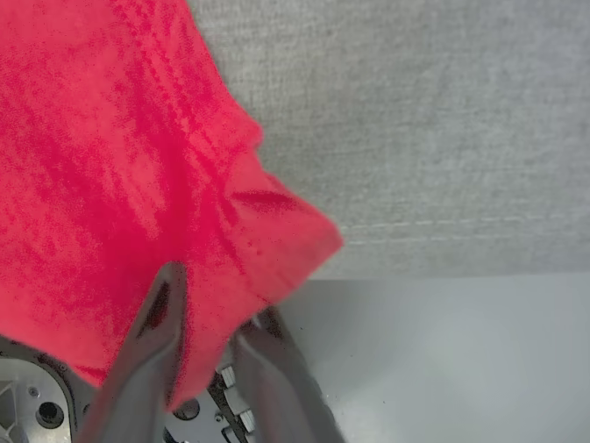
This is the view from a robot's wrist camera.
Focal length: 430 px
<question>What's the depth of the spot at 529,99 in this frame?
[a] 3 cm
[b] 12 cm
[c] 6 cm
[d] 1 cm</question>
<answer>b</answer>
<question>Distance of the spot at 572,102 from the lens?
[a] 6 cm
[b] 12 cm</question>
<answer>b</answer>
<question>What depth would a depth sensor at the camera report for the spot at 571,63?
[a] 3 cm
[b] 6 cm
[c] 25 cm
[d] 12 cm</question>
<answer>d</answer>
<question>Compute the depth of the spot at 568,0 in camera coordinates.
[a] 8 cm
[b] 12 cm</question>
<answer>b</answer>
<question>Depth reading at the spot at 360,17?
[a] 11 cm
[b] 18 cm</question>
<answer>a</answer>
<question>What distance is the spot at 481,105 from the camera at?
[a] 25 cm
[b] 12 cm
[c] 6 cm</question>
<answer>b</answer>
